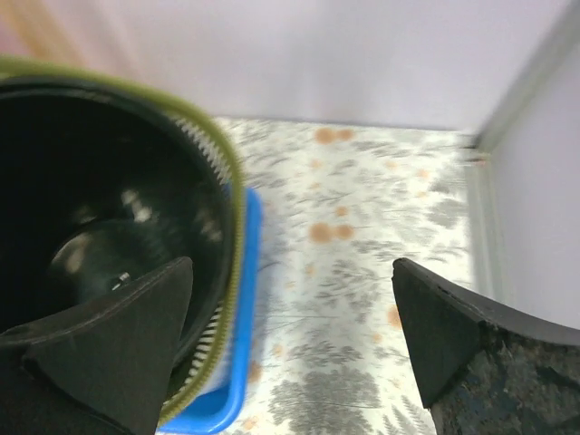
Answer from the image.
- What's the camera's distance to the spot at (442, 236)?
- 59.2 cm
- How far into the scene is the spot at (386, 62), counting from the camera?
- 56.2 cm
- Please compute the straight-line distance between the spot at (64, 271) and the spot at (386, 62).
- 55.1 cm
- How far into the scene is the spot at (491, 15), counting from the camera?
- 47.7 cm
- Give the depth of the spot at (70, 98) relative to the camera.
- 27.0 cm
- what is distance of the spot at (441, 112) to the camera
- 64.7 cm
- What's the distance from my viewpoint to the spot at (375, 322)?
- 53.8 cm
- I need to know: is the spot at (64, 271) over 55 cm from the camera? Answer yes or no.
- no
